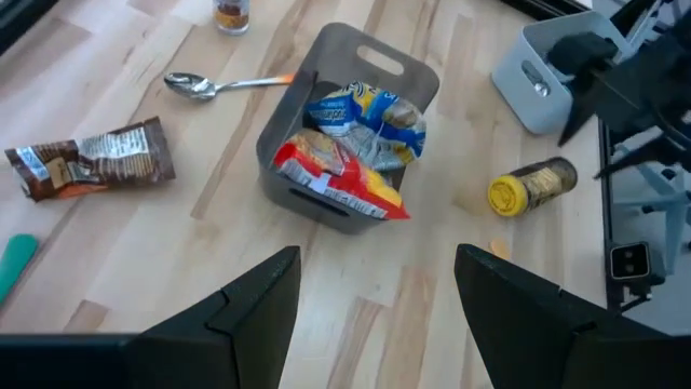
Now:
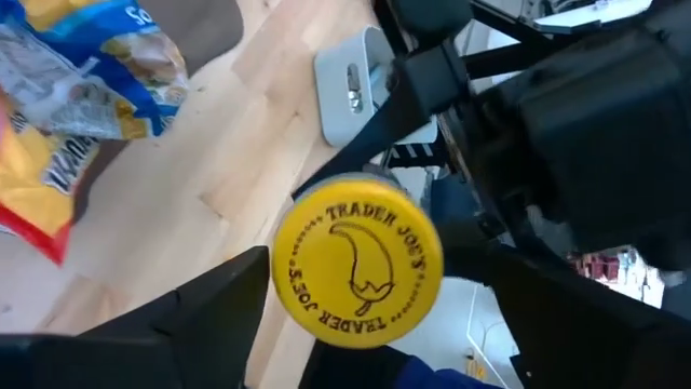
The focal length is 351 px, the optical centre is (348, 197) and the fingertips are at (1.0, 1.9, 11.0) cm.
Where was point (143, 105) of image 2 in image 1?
[408, 139]
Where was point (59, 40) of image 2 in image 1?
[368, 120]
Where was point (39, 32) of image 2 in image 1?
[362, 120]
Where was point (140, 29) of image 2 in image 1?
[393, 101]
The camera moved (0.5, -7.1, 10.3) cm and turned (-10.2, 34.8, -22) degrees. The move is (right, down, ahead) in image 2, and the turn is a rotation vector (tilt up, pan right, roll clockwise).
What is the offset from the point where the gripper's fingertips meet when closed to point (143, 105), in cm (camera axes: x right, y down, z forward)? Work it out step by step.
Same point in image 1: (408, 139)
Lens distortion: small
Without the rotation = (408, 139) rotated by (10.2, -34.8, 22) degrees = (221, 51)
Parallax in x = 221 - 143 = 78 px
Pixels from centre = 221 - 348 = -127 px
Depth = (focal length × move right - pixels from centre × move ahead) / parallax = (351 × 0.5 - (-127) × 10.3) / 78 = (175.5 - (-1308.1)) / 78 = 1483.6 / 78 = 19.0 cm
Right of the camera ≈ -11.2 cm
Down from the camera ≈ -5.1 cm
Offset = (right, down, depth) - fingertips = (-11.2, -5.1, 19.0) - (1.0, 1.9, 11.0) = (-12.2, -7.0, 8.0) cm
Between the fingers? no
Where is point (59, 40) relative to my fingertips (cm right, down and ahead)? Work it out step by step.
Same point in image 1: (368, 120)
Lens distortion: small
Without the rotation = (368, 120) rotated by (10.2, -34.8, 22) degrees = (183, 4)
Parallax in x = 183 - 59 = 124 px
Pixels from centre = 183 - 348 = -165 px
Depth = (focal length × move right - pixels from centre × move ahead) / parallax = (351 × 0.5 - (-165) × 10.3) / 124 = (175.5 - (-1699.5)) / 124 = 1875 / 124 = 15.1 cm
Right of the camera ≈ -12.6 cm
Down from the camera ≈ -6.9 cm
Offset = (right, down, depth) - fingertips = (-12.6, -6.9, 15.1) - (1.0, 1.9, 11.0) = (-13.6, -8.8, 4.1) cm
Between the fingers? no
